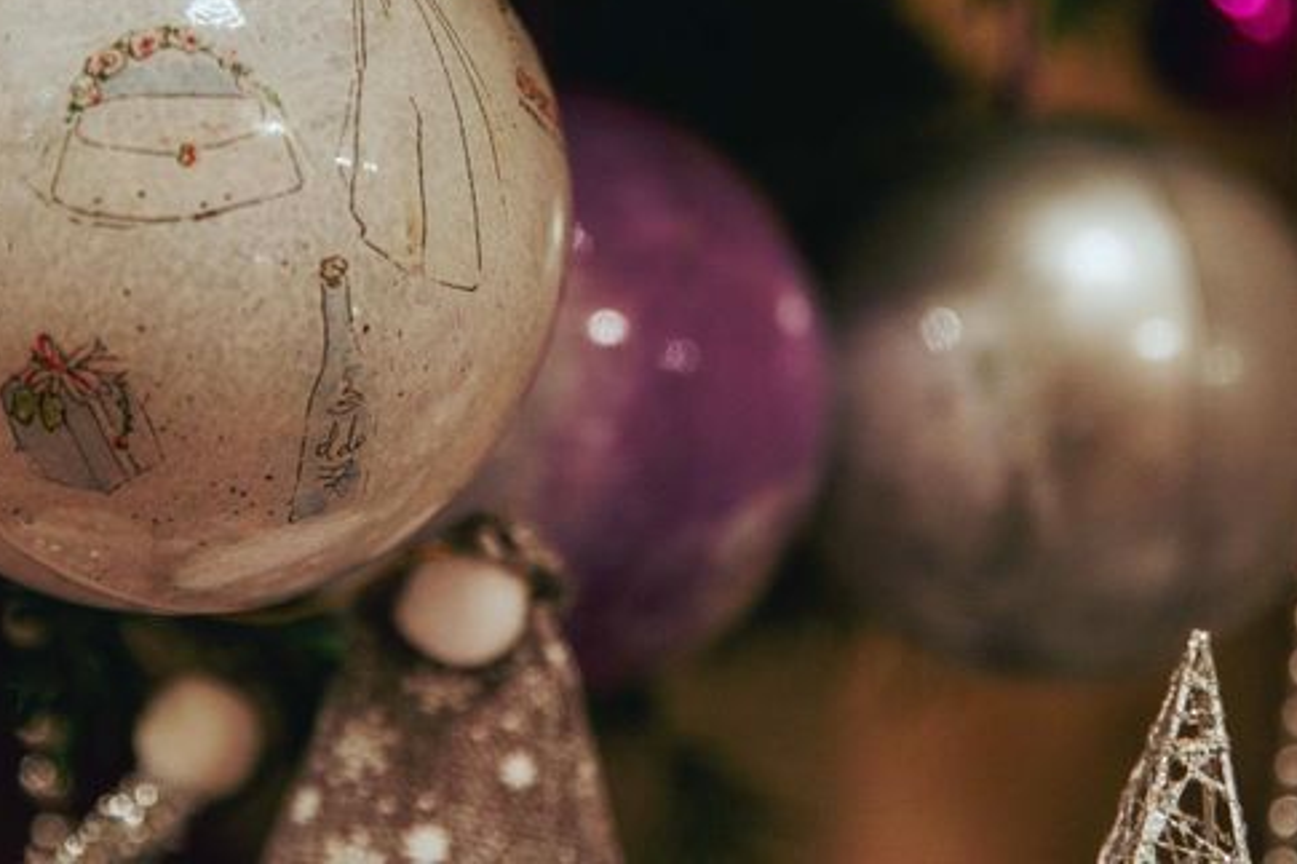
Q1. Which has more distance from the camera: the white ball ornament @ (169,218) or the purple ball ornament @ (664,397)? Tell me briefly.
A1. The more distant is the purple ball ornament.

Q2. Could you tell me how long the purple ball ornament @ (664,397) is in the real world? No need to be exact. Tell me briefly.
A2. Maybe 0.07 m.

